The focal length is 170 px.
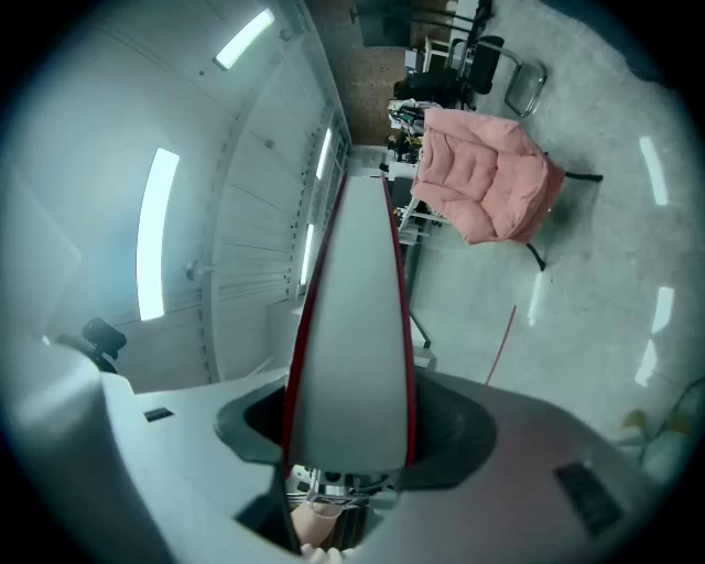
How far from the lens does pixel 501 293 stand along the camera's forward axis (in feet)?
3.489

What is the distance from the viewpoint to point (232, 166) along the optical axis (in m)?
1.322

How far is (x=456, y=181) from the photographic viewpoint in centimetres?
87.9

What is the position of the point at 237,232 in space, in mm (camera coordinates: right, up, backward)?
(-1477, 654, -1804)

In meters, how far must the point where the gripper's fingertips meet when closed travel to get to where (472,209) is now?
1.046

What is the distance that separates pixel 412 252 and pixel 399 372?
4680mm

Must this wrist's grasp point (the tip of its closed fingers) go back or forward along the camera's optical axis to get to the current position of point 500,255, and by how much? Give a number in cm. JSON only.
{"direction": "forward", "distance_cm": 102.9}

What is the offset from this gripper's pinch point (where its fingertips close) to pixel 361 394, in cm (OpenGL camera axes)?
(1.0, 0.5, 4.1)

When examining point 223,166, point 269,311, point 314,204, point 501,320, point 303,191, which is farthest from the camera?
point 314,204

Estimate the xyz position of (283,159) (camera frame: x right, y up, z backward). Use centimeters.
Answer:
(-116.8, 207.6, -224.9)

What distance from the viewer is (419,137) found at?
51.90 inches

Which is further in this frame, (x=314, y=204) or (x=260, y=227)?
(x=314, y=204)

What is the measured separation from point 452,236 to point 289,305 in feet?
10.073

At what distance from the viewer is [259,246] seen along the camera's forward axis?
2282 millimetres

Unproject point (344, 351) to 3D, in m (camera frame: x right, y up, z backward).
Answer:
(-0.005, -0.032, -0.075)

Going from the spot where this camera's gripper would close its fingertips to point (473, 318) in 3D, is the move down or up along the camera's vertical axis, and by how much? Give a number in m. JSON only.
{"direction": "down", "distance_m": 0.283}

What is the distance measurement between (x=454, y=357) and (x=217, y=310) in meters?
2.679

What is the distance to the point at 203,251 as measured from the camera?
4.552 ft

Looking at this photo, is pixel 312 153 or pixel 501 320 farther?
pixel 312 153

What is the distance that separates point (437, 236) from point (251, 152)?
3360 millimetres

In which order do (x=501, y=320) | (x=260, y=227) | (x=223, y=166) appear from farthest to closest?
1. (x=260, y=227)
2. (x=223, y=166)
3. (x=501, y=320)

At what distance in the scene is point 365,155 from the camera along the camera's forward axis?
168.84 inches

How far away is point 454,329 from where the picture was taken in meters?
1.751

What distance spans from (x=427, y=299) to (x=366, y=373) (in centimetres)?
322.2

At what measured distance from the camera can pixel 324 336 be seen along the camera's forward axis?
79 millimetres

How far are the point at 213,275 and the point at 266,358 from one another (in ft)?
6.774

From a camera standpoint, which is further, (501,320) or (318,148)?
(318,148)
